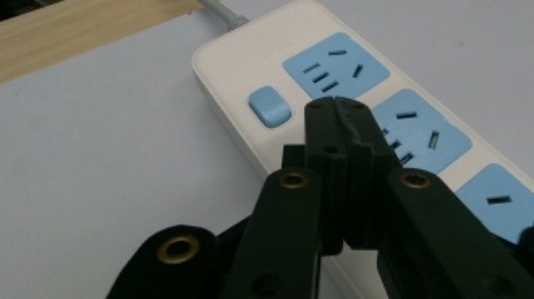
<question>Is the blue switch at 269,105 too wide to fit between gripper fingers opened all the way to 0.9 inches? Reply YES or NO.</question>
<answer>NO.</answer>
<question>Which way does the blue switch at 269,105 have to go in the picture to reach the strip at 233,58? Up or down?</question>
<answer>up</answer>
